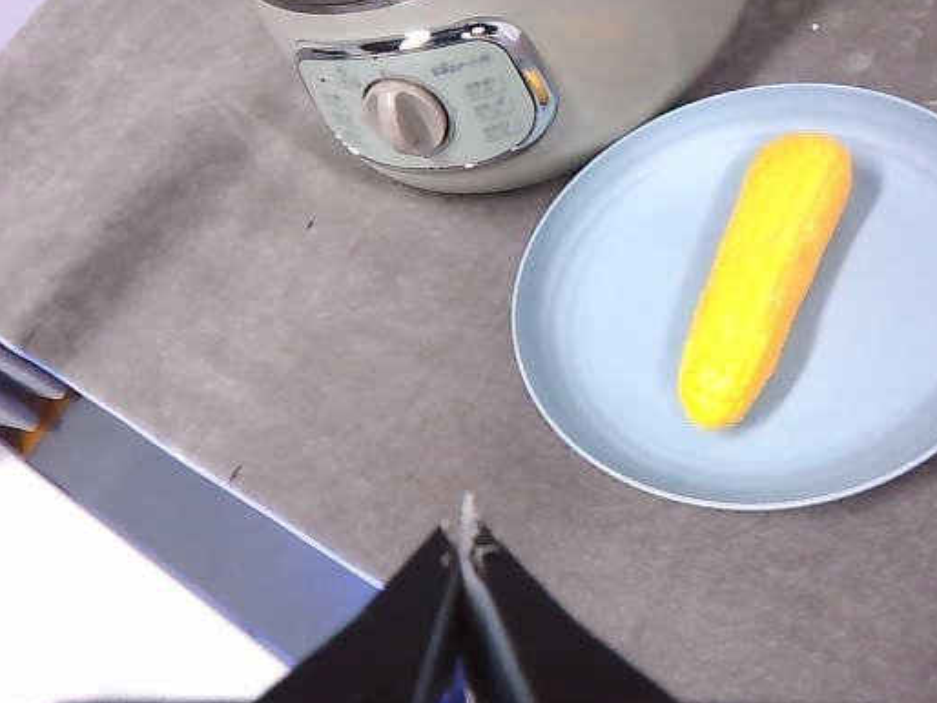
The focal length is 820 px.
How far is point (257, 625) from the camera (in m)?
0.383
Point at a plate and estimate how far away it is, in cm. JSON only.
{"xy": [908, 337], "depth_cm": 31.5}
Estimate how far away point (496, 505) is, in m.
0.355
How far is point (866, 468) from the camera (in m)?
0.293
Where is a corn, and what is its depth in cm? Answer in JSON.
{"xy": [786, 213], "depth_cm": 32.0}
